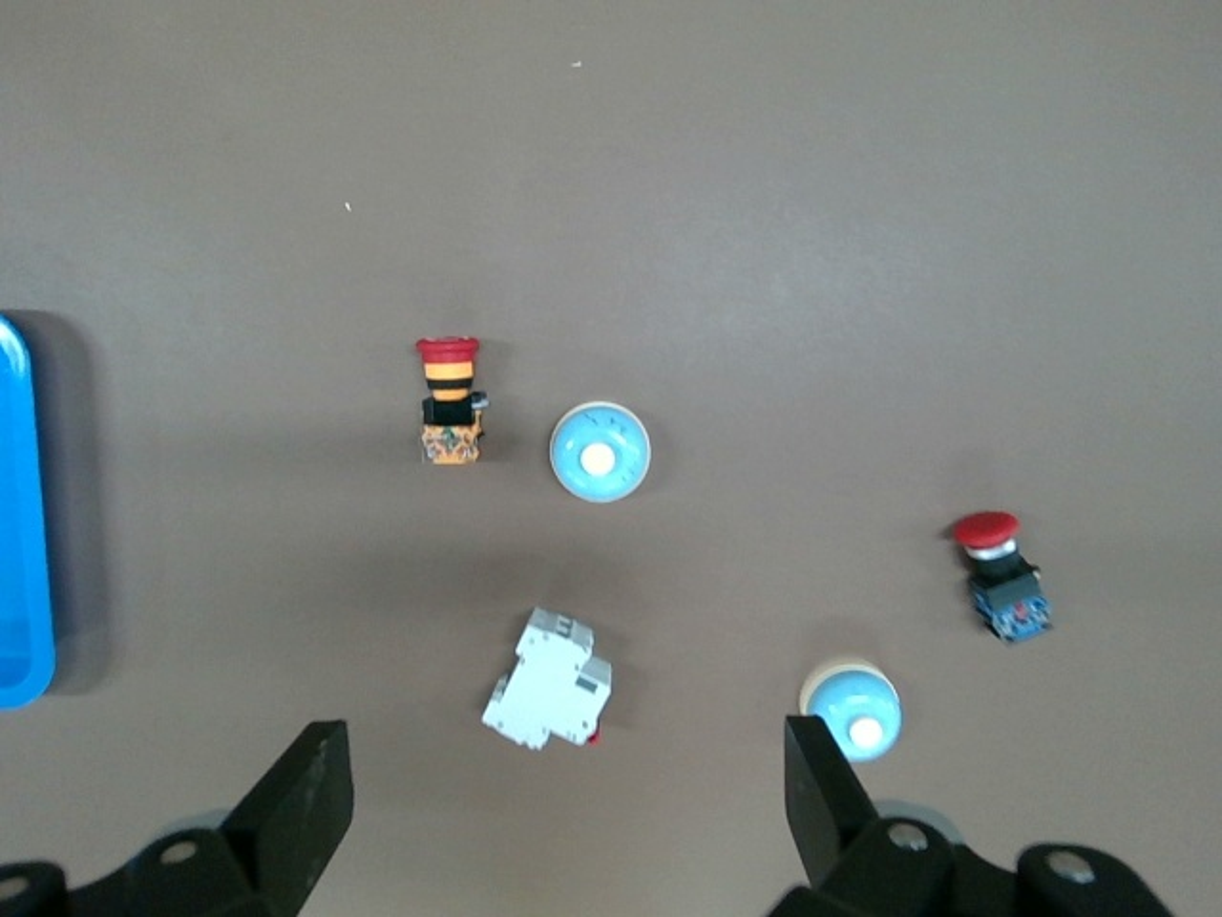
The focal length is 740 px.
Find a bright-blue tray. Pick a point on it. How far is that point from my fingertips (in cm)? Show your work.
Where the fingertips would meet: pixel (566, 730), depth ≈ 16.4 cm
Bright-blue tray: pixel (20, 486), depth ≈ 46.2 cm
Forward = object depth − fingertip depth = 46.2 − 16.4 = 29.8 cm
Right of the fingertips ≈ -36.5 cm
Down from the fingertips ≈ -4.4 cm
Total distance = √(forward² + right² + down²) = √(29.8² + (-36.5)² + (-4.4)²) = 47.3 cm
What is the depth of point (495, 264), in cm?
46.5
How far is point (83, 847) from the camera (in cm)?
53.6
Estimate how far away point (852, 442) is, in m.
0.47
